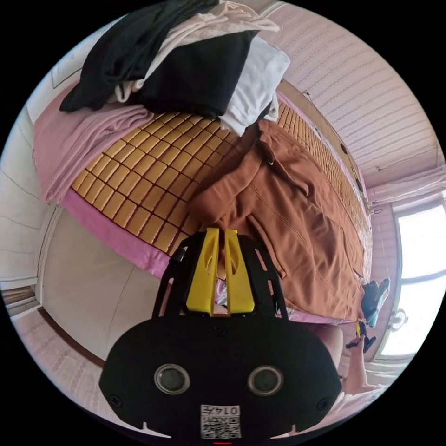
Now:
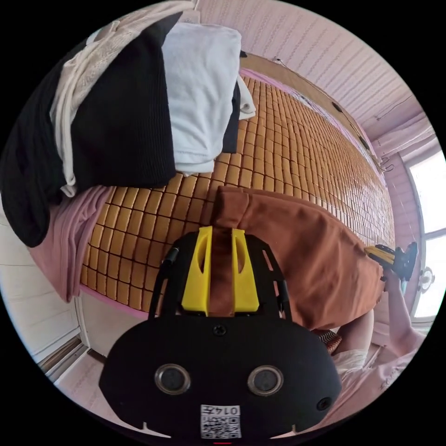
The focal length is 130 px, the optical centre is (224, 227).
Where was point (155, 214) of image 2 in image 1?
[180, 149]
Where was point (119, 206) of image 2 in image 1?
[150, 134]
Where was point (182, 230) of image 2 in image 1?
[200, 168]
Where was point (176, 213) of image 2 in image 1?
[198, 155]
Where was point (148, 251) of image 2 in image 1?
[162, 173]
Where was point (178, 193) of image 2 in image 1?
[204, 144]
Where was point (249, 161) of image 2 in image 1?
hidden
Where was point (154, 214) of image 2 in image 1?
[180, 149]
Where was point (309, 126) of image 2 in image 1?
[314, 149]
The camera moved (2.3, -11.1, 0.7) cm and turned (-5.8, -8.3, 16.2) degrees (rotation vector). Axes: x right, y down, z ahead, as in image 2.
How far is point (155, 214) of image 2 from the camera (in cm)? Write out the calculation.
Match in image 1: (180, 149)
Lens distortion: too large to triangulate
Estimated depth ≈ 18.7 cm
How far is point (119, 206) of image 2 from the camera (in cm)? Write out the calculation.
Match in image 1: (150, 134)
Lens distortion: too large to triangulate
Estimated depth ≈ 17.5 cm
